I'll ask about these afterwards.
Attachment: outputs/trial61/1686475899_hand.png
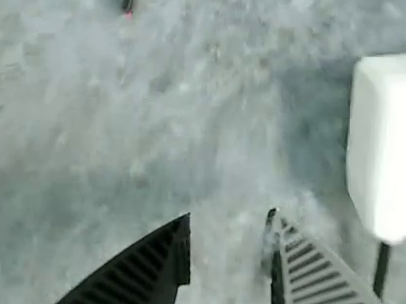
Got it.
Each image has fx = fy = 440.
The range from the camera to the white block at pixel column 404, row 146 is 0.118m.
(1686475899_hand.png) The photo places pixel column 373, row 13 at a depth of 0.129m.
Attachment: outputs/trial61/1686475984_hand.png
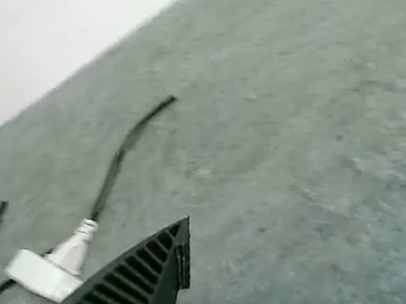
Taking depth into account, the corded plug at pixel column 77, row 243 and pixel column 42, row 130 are 0.166m apart.
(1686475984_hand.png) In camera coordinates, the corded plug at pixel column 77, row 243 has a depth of 0.304m.
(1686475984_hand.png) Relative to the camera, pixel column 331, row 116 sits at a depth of 0.281m.
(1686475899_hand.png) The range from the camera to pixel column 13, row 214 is 0.157m.
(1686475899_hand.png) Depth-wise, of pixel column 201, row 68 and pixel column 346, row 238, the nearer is pixel column 201, row 68.
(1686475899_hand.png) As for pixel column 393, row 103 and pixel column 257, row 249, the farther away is pixel column 257, row 249.
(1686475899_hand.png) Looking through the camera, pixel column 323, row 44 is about 0.132m away.
